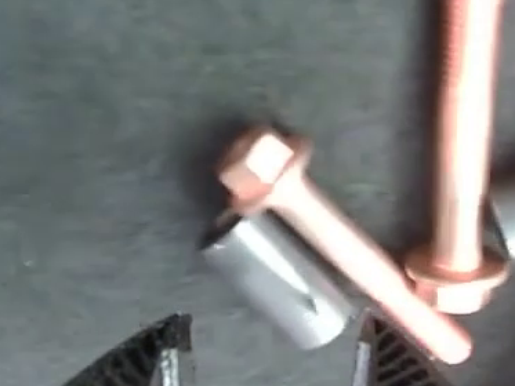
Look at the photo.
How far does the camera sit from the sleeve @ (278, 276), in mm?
Around 156 millimetres.
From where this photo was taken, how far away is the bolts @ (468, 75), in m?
Roughly 0.135 metres.
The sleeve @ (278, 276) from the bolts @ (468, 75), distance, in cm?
Somewhere around 6.3 centimetres.
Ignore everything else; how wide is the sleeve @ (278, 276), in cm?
It measures about 2.0 centimetres.
